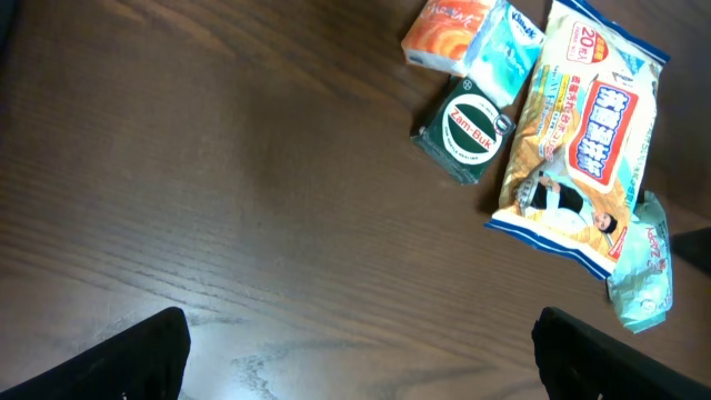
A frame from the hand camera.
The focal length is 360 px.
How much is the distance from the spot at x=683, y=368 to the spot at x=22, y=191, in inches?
24.3
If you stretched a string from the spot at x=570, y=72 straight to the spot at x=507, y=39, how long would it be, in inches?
2.6
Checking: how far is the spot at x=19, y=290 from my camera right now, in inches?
8.9
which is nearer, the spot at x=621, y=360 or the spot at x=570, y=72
spot at x=621, y=360
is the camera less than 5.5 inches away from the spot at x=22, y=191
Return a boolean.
false
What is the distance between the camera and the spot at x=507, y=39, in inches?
11.3
